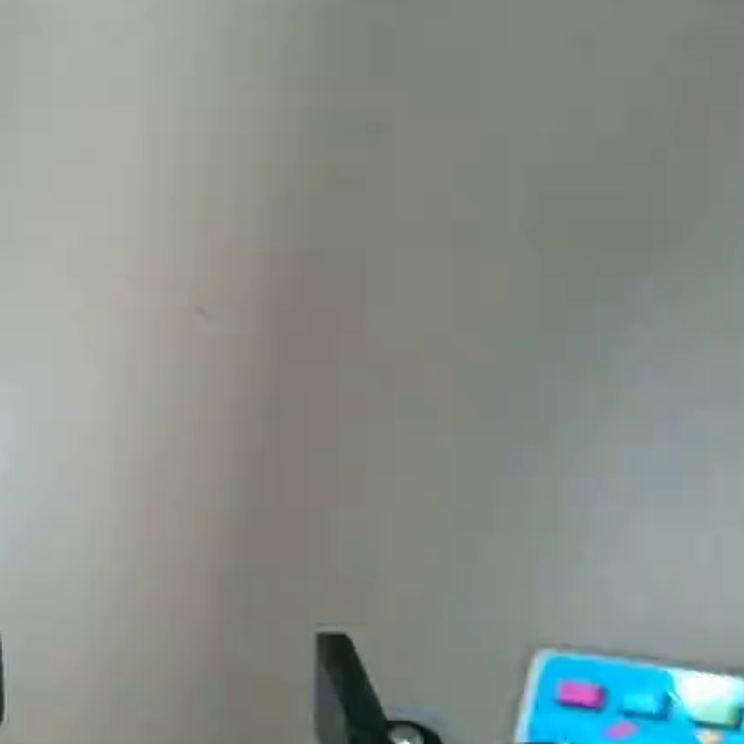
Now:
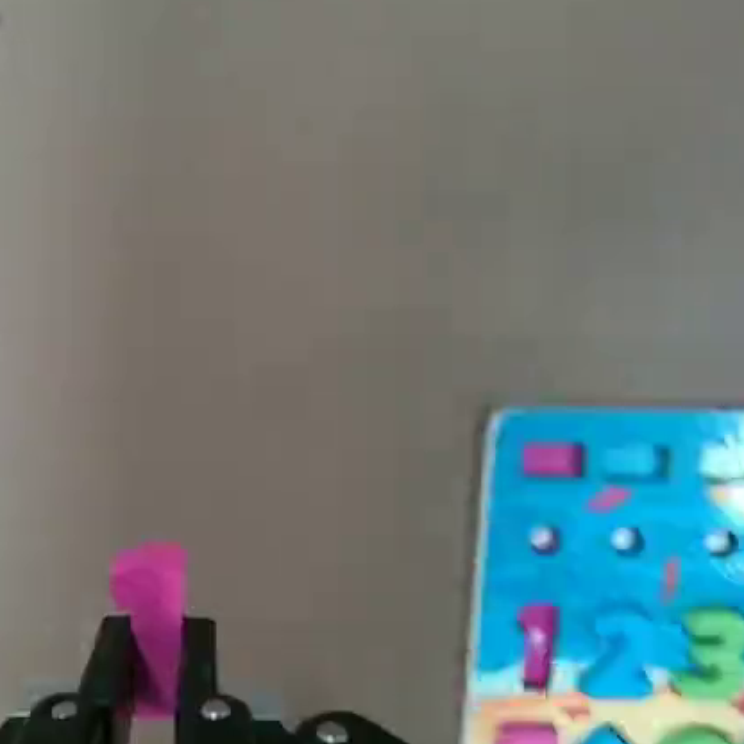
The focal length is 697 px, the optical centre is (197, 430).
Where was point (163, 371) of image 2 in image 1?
[288, 588]
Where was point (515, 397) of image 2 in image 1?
[557, 641]
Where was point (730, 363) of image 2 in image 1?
[724, 636]
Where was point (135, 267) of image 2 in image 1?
[278, 508]
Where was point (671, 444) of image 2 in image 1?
[673, 693]
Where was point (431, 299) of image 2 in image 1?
[503, 560]
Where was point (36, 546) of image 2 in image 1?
[165, 709]
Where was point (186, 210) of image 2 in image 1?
[325, 471]
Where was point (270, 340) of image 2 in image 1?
[375, 576]
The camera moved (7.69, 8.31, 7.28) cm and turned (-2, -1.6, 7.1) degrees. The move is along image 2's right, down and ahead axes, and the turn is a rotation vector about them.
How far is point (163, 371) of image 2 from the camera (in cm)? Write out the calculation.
In image 1: (288, 588)
Lens distortion: small
Without the rotation = (288, 588) rotated by (2, 1.6, -7.1) degrees = (324, 550)
Parallax in y = 550 - 371 = 179 px
Pixels from centre = 550 - 430 = 120 px
Depth = (focal length * move down - pixels from centre * move ahead) / parallax = (697 * 8.31 - 120 * 7.28) / 179 = (5792.07 - 873.6) / 179 = 4918.47 / 179 = 27.5 cm
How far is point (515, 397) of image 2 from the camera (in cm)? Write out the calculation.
In image 1: (557, 641)
Lens distortion: small
Without the rotation = (557, 641) rotated by (2, 1.6, -7.1) degrees = (601, 570)
Parallax in y = 570 - 397 = 173 px
Pixels from centre = 570 - 430 = 140 px
Depth = (focal length * move down - pixels from centre * move ahead) / parallax = (697 * 8.31 - 140 * 7.28) / 173 = (5792.07 - 1019.2) / 173 = 4772.87 / 173 = 27.6 cm
